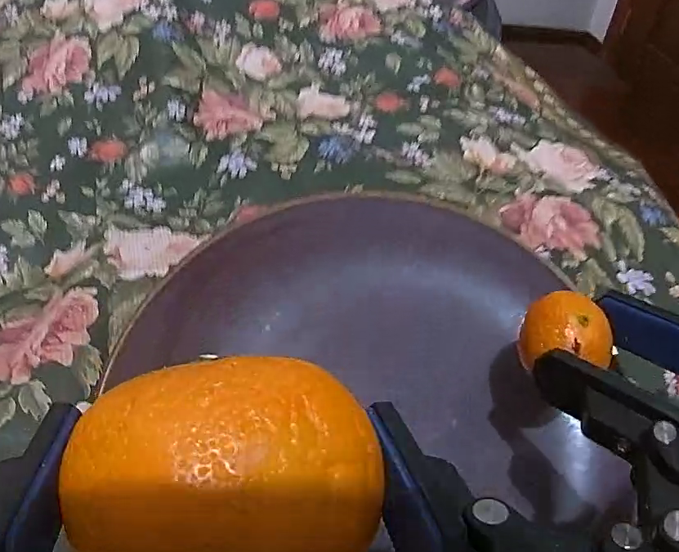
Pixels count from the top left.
Quick one: depth of the wide purple plate near x=355, y=278?
[A] 189mm
[B] 616mm
[C] 341mm
Answer: A
the spot at pixel x=29, y=317 vs the small orange near x=565, y=331, which is further away
[A] the small orange near x=565, y=331
[B] the spot at pixel x=29, y=317
Answer: B
From where this photo was taken, how far away is the spot at pixel x=123, y=15?
[A] 647mm
[B] 94mm
[C] 340mm
[D] 179mm
Answer: C
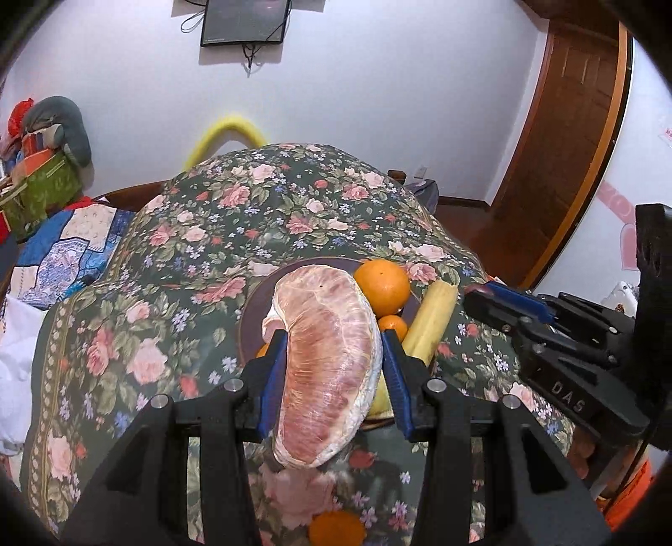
Quick one: depth of the peeled pomelo wedge near x=326, y=370?
[A] 50mm
[B] 99mm
Answer: B
the spot at pixel x=477, y=402 vs the floral tablecloth near x=219, y=235, which is further away
[A] the spot at pixel x=477, y=402
[B] the floral tablecloth near x=219, y=235
Answer: B
From where this photo was taken, how far away is the spot at pixel x=295, y=291?
[A] 65mm
[B] 126mm
[C] 33mm
[D] 244mm
Answer: B
